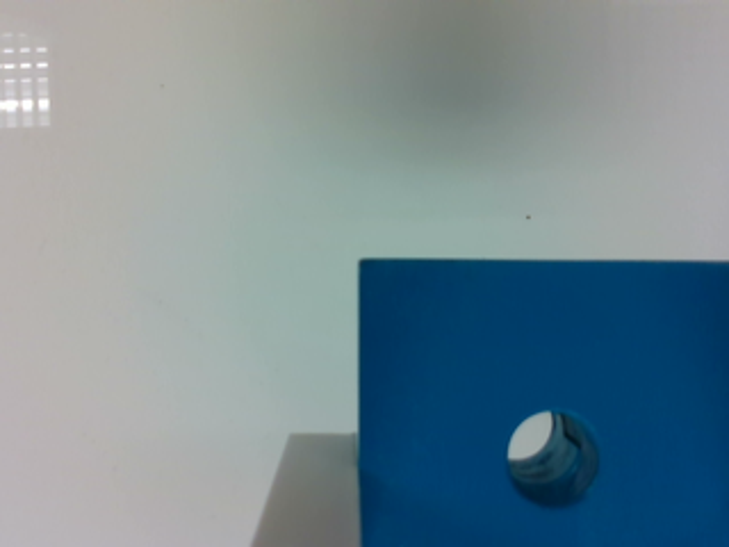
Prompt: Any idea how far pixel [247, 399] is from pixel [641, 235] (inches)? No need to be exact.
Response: 6 in

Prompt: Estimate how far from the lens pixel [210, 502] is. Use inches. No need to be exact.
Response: 10 in

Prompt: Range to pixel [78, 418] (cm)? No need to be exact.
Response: 25 cm

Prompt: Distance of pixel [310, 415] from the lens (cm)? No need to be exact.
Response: 25 cm

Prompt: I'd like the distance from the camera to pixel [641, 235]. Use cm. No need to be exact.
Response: 25 cm

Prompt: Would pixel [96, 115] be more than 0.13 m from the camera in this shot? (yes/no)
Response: Yes

